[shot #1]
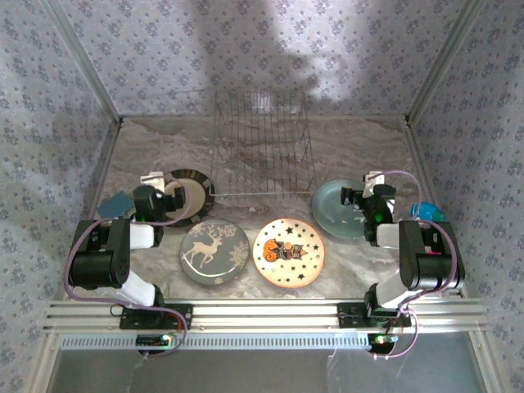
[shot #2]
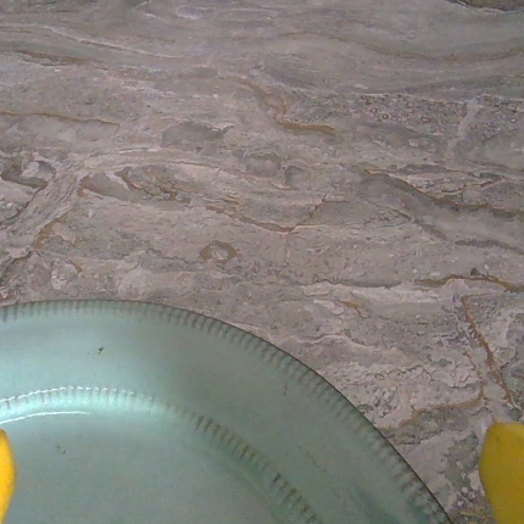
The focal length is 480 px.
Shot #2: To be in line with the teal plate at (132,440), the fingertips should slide 4 cm left.
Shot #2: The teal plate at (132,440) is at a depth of 15 cm.
